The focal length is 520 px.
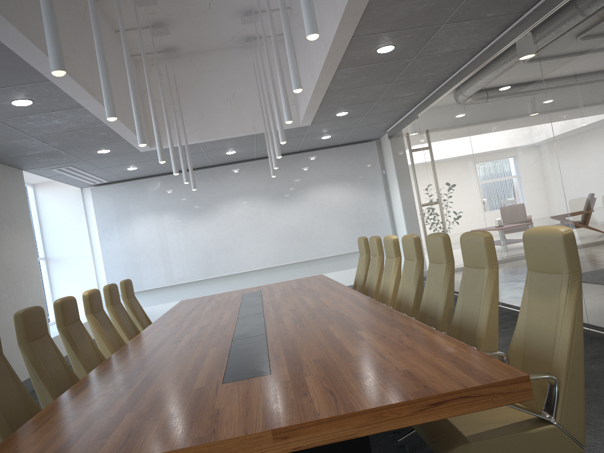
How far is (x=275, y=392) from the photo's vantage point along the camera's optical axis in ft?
8.04

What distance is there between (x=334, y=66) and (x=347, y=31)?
3.42ft

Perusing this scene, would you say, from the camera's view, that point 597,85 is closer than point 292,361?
No

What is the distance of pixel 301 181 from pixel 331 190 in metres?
0.73

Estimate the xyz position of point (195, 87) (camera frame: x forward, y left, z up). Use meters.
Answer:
(9.01, 1.83, 2.40)

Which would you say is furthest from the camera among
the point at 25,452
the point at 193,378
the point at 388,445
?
the point at 388,445

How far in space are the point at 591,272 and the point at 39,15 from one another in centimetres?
572

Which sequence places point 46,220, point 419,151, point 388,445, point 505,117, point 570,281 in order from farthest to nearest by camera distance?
point 46,220 → point 419,151 → point 505,117 → point 388,445 → point 570,281

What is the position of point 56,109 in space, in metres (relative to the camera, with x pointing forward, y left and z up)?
(6.00, 2.81, 1.34)

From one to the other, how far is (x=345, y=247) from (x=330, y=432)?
10224mm

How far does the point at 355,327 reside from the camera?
3650mm

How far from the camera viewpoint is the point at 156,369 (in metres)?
3.44

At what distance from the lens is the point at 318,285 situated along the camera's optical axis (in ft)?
22.8

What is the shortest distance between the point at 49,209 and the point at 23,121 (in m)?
6.10

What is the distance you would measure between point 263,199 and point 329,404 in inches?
395

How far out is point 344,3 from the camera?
4.59 meters

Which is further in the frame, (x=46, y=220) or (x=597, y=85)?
(x=46, y=220)

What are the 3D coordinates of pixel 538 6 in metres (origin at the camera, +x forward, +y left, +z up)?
(5.36, -2.43, 2.26)

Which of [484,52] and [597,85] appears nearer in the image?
[597,85]

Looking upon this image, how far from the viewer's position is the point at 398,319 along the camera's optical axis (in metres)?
3.65

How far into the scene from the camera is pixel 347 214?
12.2m

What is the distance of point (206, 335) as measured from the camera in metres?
4.44

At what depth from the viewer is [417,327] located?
331cm
